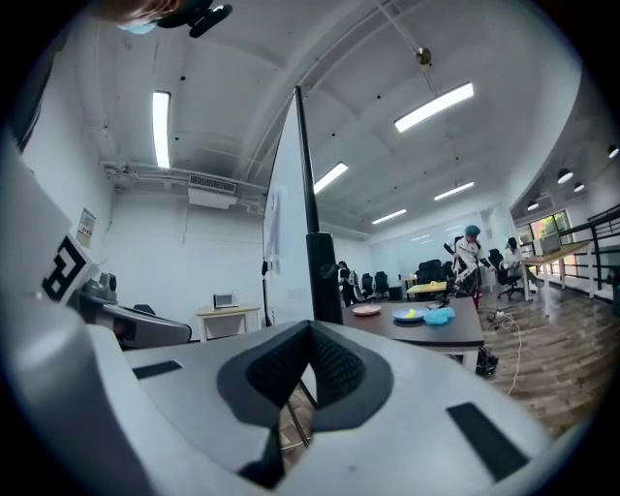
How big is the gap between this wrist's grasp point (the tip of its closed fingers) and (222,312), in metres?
2.222

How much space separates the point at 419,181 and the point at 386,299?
4.262m

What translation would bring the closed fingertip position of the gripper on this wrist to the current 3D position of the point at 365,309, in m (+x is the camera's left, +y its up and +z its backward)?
(-0.478, -0.475, -1.083)

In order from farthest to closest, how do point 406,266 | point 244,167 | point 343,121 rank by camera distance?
point 406,266 → point 244,167 → point 343,121

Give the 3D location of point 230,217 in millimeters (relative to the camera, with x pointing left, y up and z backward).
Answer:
(1888, 739, -3069)

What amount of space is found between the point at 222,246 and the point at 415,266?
5.899m

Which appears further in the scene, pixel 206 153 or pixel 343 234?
pixel 343 234

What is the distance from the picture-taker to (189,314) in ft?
7.057

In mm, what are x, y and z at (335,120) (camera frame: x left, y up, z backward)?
(-402, 2201, -1998)

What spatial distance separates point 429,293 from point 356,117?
134.14 inches

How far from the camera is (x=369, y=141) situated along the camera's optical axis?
247.4 centimetres

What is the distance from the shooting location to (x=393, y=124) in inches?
79.14

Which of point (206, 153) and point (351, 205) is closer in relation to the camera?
point (206, 153)

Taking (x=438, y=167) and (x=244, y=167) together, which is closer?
(x=244, y=167)

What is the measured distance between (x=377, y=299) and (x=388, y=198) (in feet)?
12.660

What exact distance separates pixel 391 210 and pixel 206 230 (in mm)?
6196

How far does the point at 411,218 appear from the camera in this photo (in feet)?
15.822

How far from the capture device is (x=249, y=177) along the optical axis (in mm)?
2872

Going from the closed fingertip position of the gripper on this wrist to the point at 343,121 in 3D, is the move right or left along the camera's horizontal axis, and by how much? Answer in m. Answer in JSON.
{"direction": "right", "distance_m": 0.548}

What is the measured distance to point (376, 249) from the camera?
232.86 inches

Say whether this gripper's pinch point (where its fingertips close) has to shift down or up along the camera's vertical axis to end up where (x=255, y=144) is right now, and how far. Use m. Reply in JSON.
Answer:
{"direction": "up", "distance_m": 1.867}

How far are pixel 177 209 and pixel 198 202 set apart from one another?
502 millimetres

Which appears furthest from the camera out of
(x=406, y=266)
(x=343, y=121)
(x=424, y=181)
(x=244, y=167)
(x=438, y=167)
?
(x=406, y=266)

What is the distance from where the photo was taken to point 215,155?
84.02 inches

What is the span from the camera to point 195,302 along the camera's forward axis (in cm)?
227.8

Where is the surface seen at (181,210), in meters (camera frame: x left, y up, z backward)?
(2.728, 0.814, -2.404)

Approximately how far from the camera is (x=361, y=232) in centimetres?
545.2
